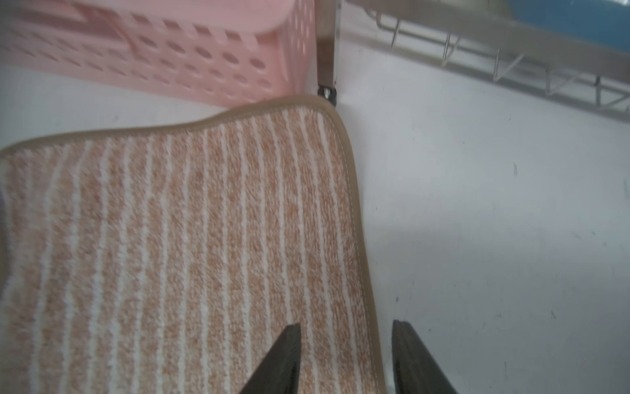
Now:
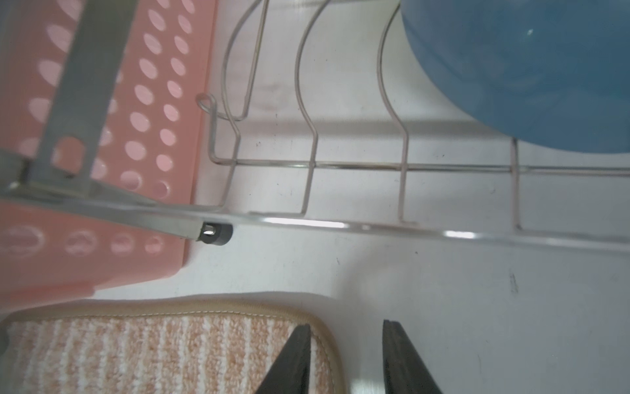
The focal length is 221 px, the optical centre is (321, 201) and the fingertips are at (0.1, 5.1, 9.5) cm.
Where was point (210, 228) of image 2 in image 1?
[327, 93]
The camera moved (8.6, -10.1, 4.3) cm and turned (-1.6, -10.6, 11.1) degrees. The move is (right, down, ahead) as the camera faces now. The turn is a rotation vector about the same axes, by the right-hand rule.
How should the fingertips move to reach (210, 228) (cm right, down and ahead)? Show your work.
In image 1: (327, 93)
Lens distortion: small
Corrected for the turn = (327, 93) rotated by (1.6, 10.6, -11.1) degrees = (346, 81)
Shift in y = 81 - 228 = -147 px
Pixels from centre = 81 - 201 = -120 px
Depth = (focal length * move down - pixels from centre * move ahead) / shift = (221 * (-10.1) - (-120) * 4.3) / (-147) = (-2232.1 - (-516)) / (-147) = -1716.1 / (-147) = 11.7 cm
Right of the camera = (x - centre x) * depth / focal length = (210 - 321) * 11.7 / 221 = -5.9 cm
Down from the camera = (y - centre y) * depth / focal length = (228 - 201) * 11.7 / 221 = 1.4 cm
Offset = (right, down, depth) - fingertips = (-5.9, 1.4, 11.7) - (0.1, 5.1, 9.5) = (-6.0, -3.7, 2.2) cm
Between the fingers? no
